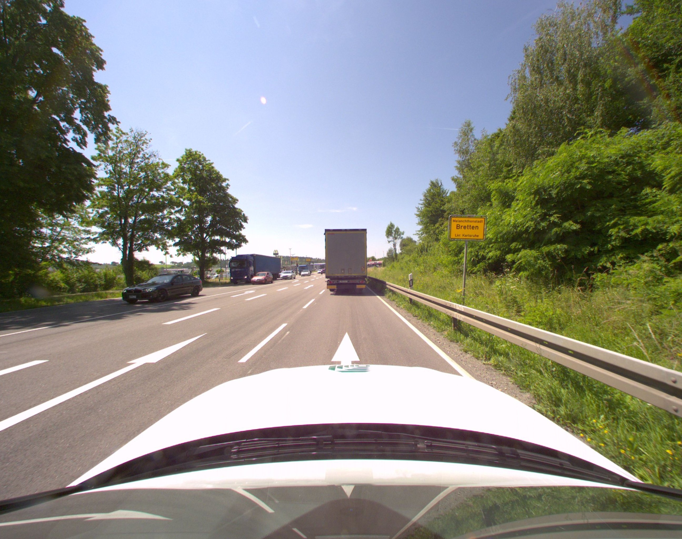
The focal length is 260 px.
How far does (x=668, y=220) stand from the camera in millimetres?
5899

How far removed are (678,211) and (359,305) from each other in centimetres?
912

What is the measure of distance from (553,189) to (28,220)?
26.4m

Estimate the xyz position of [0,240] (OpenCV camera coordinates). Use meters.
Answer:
(-18.31, -1.45, 13.54)

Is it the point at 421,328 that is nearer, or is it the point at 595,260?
the point at 421,328

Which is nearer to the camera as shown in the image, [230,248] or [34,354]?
[34,354]

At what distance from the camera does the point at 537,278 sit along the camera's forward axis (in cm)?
794

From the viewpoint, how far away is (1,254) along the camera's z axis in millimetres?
13822

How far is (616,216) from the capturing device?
21.9 feet

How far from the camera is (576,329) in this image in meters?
5.10

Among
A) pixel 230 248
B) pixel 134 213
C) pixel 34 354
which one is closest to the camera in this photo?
pixel 34 354

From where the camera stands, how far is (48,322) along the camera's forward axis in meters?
8.40

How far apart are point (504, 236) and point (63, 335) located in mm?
13940

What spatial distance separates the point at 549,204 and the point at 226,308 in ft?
39.8

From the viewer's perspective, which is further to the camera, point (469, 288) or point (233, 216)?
point (233, 216)

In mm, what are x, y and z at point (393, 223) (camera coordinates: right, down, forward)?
(8921, -8281, 47888)

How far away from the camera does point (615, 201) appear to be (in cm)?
768

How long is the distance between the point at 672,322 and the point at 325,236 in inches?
511

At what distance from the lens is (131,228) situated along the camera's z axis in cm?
2843

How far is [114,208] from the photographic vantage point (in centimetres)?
2771

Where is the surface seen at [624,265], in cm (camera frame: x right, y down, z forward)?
(646, -5, 592)

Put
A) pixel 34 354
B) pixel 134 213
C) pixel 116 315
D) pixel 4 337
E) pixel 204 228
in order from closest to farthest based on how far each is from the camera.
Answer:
1. pixel 34 354
2. pixel 4 337
3. pixel 116 315
4. pixel 134 213
5. pixel 204 228

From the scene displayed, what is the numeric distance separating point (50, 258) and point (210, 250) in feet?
64.5
